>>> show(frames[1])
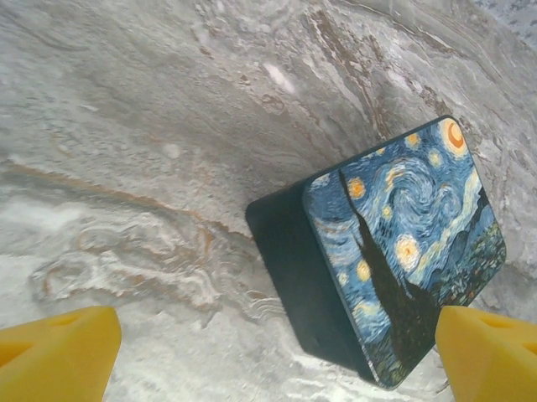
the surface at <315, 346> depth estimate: 22.2 cm
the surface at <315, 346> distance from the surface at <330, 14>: 29.8 cm
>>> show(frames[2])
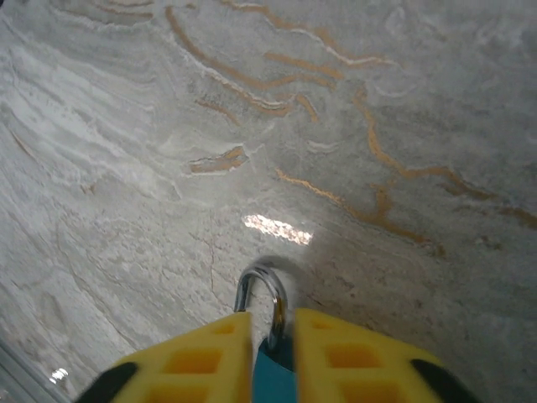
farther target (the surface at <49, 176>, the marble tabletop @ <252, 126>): the surface at <49, 176>
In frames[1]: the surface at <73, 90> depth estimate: 19.2 cm
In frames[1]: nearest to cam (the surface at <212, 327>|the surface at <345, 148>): the surface at <212, 327>
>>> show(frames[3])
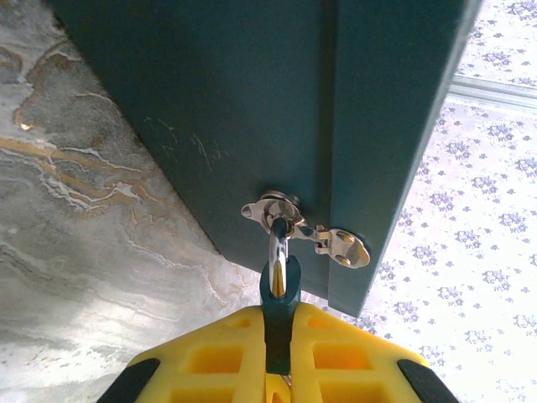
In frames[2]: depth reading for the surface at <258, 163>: 9.7 cm
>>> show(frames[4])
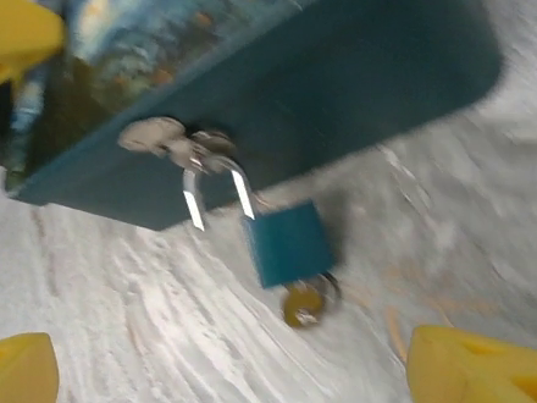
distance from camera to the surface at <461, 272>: 13.7 cm
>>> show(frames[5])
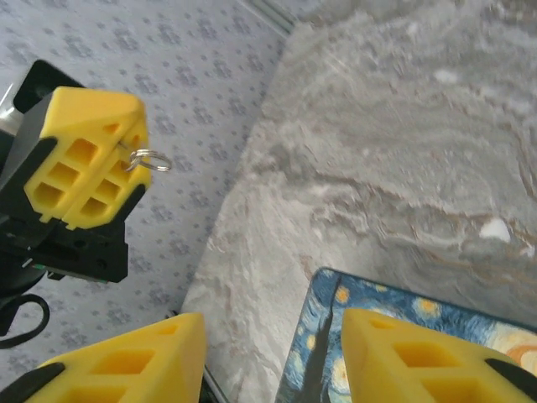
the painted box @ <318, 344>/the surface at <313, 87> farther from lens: the surface at <313, 87>
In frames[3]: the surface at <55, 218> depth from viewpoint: 8.5 cm
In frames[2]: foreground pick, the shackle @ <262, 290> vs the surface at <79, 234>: the shackle @ <262, 290>
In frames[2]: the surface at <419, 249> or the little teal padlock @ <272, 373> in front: the surface at <419, 249>
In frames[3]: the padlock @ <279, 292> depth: 8.1 cm
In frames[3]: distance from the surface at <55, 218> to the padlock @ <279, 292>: 6.1 cm
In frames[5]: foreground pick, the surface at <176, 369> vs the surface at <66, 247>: the surface at <176, 369>
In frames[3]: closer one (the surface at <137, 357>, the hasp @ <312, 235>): the surface at <137, 357>
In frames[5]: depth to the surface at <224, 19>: 72.4 cm
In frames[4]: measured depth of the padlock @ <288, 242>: 15.2 cm
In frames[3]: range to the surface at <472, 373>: 56.3 cm
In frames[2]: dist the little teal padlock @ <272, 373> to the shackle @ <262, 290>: 2.5 cm
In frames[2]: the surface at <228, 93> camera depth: 9.6 cm
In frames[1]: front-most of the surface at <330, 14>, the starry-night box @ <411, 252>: the starry-night box @ <411, 252>
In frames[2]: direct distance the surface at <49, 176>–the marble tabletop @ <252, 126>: 13.0 cm
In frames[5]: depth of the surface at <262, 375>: 40.3 cm
